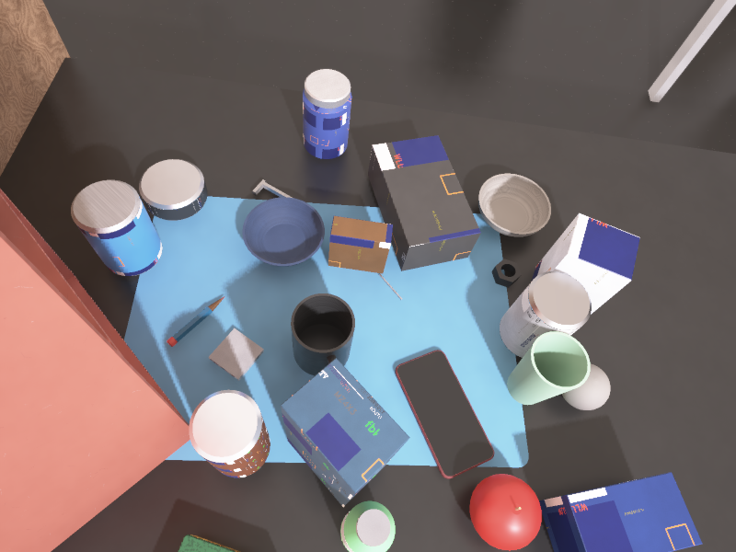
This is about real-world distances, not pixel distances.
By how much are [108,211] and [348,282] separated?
0.299 meters

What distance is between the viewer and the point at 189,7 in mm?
2142

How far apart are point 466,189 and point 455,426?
35.9cm

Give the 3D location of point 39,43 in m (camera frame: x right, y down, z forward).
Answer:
(-0.485, -0.343, 0.762)

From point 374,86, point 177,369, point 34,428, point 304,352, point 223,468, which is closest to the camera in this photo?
point 34,428

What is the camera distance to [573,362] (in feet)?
1.908

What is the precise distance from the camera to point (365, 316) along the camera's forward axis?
2.203 feet

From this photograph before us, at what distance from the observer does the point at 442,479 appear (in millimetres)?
588

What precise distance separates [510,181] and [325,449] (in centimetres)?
51.1

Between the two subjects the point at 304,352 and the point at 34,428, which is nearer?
the point at 34,428

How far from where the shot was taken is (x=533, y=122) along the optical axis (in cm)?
202.8

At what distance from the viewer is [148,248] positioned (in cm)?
64.0

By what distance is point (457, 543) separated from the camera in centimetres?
55.9

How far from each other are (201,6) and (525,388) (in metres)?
2.181

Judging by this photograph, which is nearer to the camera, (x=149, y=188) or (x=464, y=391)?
(x=464, y=391)

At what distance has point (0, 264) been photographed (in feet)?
0.734

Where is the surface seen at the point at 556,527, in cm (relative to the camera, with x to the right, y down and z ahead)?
(20.1, 26.9, 55.2)
